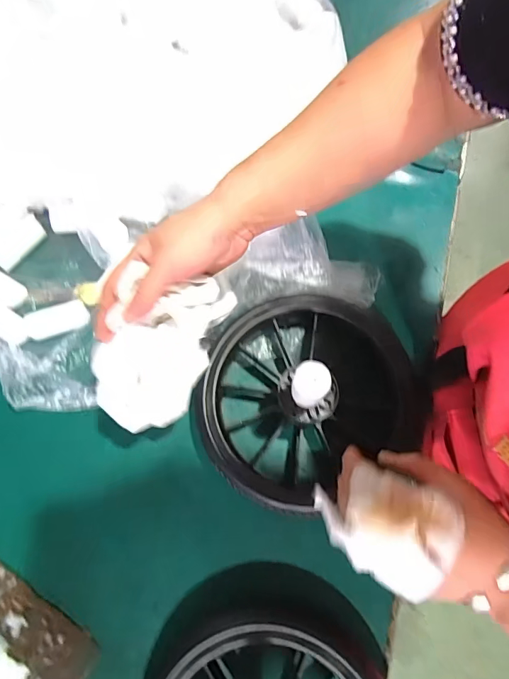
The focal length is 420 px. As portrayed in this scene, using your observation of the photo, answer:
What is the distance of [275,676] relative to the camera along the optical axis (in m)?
0.42

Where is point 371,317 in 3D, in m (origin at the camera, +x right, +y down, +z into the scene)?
(0.127, -0.024, 0.461)

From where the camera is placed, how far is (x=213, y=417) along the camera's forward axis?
43.8 cm

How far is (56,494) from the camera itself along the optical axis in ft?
1.47

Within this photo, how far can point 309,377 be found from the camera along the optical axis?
36.2cm

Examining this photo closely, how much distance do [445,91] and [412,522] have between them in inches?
12.01

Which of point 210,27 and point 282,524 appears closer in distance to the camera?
point 282,524

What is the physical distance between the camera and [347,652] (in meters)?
0.38

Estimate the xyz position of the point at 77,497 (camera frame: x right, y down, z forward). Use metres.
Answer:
(-0.187, 0.168, 0.448)

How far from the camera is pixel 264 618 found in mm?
388

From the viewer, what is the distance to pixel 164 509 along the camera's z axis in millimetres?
449

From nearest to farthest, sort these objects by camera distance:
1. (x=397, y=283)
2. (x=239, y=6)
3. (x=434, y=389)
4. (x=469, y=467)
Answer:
1. (x=469, y=467)
2. (x=434, y=389)
3. (x=397, y=283)
4. (x=239, y=6)

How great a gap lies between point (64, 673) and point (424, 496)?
0.38 meters

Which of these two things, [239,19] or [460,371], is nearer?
[460,371]

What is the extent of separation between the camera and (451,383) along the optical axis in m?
0.40

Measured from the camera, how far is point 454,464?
1.272ft

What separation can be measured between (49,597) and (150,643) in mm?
112

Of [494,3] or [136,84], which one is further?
[136,84]

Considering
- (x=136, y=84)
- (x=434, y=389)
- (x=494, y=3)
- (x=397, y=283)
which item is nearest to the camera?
(x=494, y=3)

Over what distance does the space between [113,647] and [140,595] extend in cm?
5.0

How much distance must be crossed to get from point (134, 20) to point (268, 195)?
475 mm

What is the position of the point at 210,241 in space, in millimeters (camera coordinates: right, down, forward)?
(-35, -77, 332)
